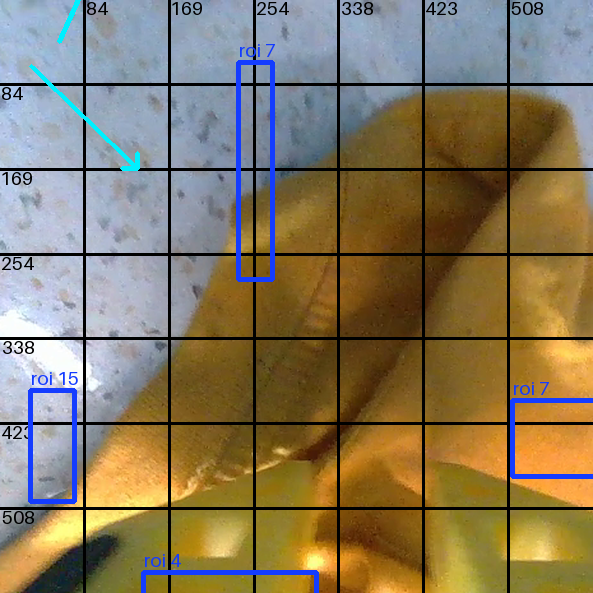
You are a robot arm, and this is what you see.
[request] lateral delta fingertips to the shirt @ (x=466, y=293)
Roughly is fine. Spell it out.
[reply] Right two centimetres.
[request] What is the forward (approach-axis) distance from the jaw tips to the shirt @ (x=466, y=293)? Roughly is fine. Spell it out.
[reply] Two centimetres.
